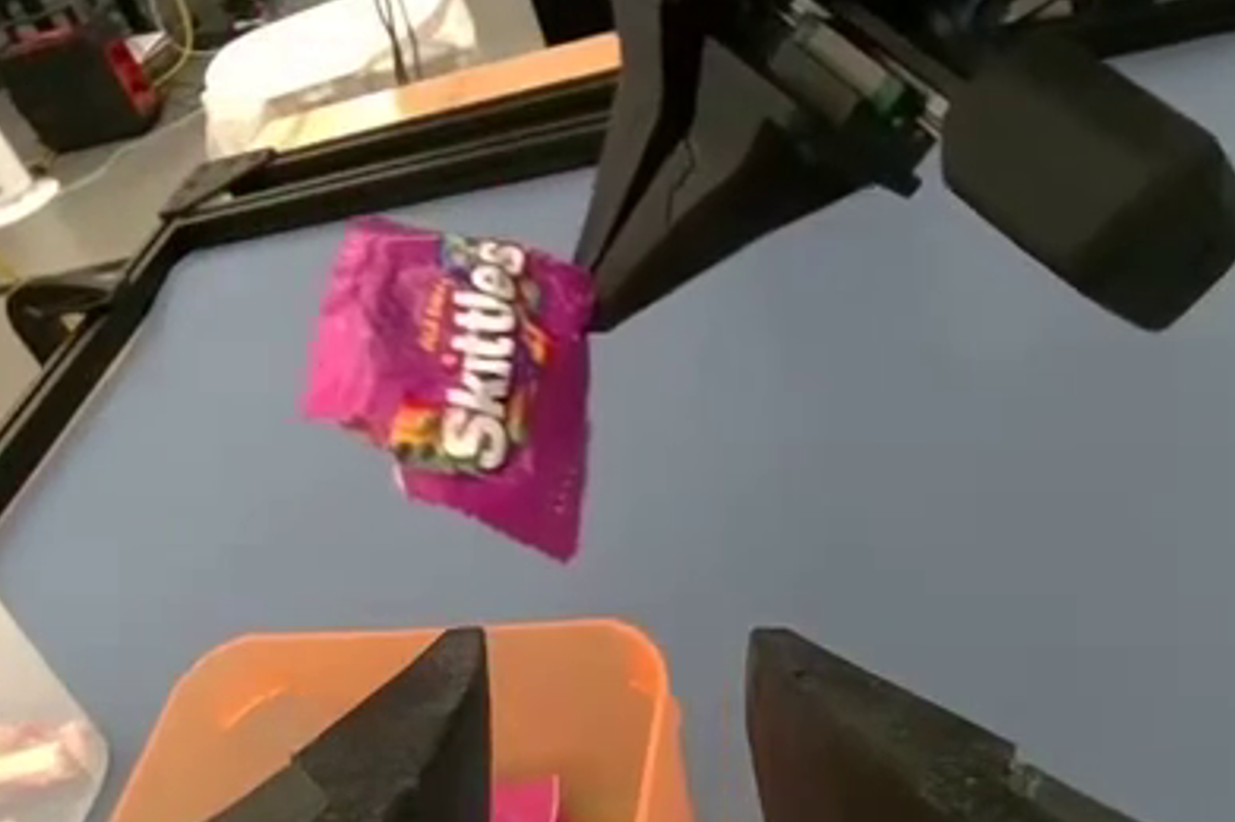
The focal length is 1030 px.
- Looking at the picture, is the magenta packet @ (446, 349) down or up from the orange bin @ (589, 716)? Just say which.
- up
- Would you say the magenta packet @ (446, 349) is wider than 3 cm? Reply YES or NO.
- YES
